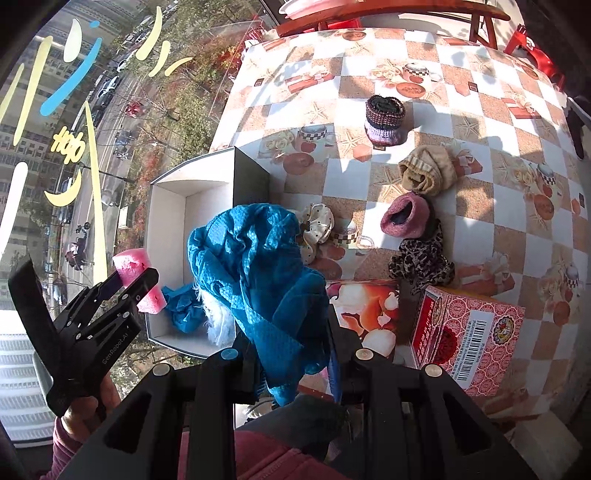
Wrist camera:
- depth difference (the spot at (x=176, y=213) farther than the foam block located at (x=135, y=264)): 22 cm
- the spot at (x=276, y=383) range from camera: 8 cm
- depth of the spot at (x=289, y=354): 8 cm
- the spot at (x=471, y=372) depth estimate: 12 cm
